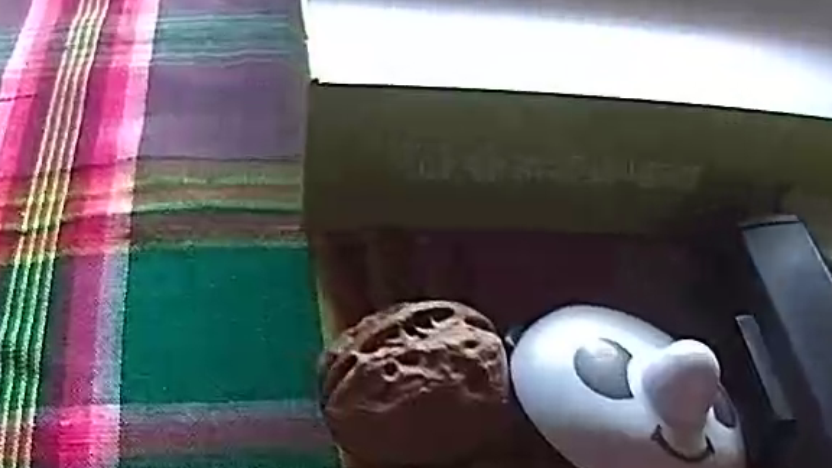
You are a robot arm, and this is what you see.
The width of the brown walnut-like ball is twenty-nine millimetres.
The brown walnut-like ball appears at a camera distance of one hundred thirty-one millimetres.
